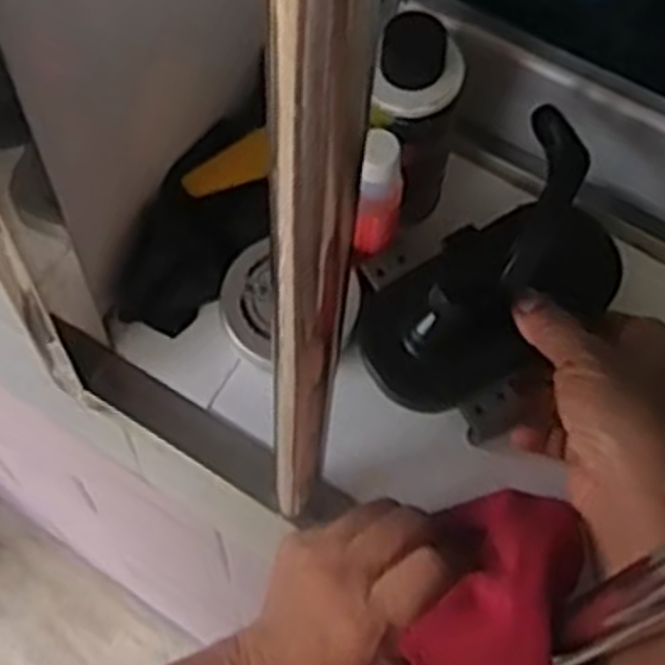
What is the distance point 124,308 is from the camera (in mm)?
474

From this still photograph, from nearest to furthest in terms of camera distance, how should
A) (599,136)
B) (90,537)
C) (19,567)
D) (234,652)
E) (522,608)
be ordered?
(522,608)
(234,652)
(599,136)
(90,537)
(19,567)

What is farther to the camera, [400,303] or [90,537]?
[90,537]

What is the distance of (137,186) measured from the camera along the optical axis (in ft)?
1.608

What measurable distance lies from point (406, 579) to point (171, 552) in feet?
2.613

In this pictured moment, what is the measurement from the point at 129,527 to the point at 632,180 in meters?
0.824

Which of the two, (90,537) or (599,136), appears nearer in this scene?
(599,136)

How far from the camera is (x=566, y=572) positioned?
375mm

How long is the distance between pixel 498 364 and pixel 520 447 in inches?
1.52

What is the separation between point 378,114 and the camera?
405 millimetres

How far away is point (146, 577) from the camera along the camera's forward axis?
1.147 metres

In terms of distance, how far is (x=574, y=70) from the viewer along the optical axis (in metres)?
0.459

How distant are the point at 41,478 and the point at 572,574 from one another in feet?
2.908

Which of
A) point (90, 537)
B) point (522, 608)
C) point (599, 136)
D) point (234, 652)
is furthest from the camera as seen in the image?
point (90, 537)

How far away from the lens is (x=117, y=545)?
3.750 feet

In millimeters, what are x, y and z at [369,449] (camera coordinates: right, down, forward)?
(18, 56, 475)

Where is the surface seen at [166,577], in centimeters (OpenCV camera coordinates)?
(-19.4, 28.5, 113.7)

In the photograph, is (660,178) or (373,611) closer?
(373,611)

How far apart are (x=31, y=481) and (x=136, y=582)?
0.173 m

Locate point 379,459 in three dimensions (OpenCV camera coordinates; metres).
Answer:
(0.022, 0.061, 0.474)

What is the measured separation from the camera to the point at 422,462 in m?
0.469

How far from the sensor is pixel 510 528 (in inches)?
15.69

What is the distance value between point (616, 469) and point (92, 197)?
0.273m
